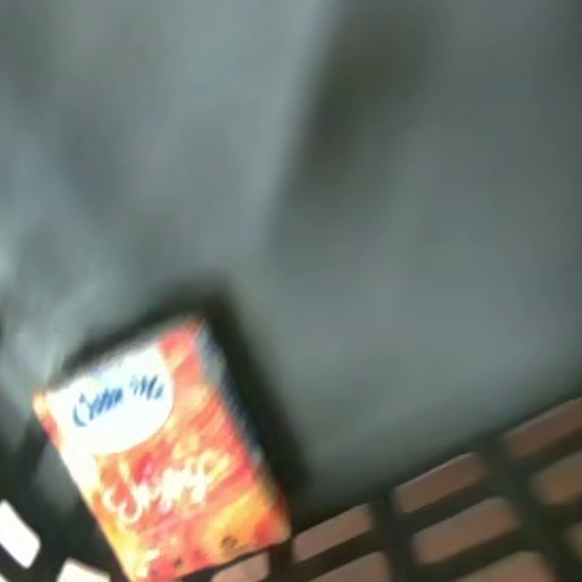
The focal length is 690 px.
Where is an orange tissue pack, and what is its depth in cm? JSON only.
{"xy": [141, 417], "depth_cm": 20.1}
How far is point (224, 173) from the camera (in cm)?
20.6
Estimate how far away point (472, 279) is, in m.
0.209
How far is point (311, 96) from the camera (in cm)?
19.7
